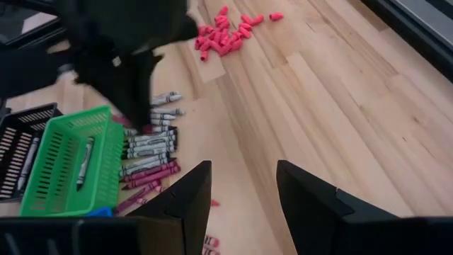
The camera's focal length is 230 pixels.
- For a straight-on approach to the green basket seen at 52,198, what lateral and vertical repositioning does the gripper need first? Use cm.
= 26.1 to the left; 15.6 down
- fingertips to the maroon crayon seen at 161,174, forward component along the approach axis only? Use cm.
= 18.4
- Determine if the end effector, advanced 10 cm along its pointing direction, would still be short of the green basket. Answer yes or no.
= yes
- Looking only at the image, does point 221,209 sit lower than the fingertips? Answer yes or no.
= yes
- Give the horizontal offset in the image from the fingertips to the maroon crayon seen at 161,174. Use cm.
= 10.0 to the left
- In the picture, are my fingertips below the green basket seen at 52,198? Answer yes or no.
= no
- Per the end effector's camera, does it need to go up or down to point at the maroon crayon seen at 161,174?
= down
